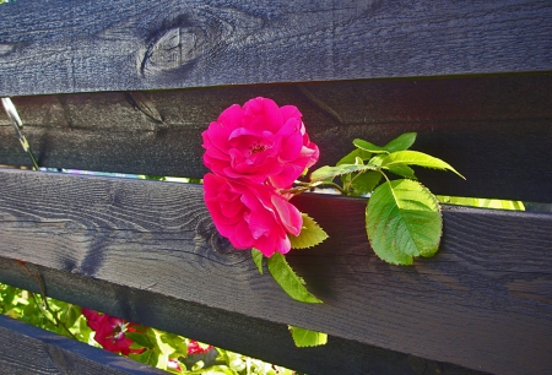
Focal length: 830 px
width of the green leaf at [402, 222]? I need it in m. Number only. 0.045
how wide the pink rose at [259, 143] is? I need it in m. Number only. 0.068
How far off is the pink rose at [259, 143] from the green leaf at [402, 222]? I need it in m. Number only. 0.097
Estimate the camera's range to the green leaf at [402, 222]. I need it in m. Number only. 0.489
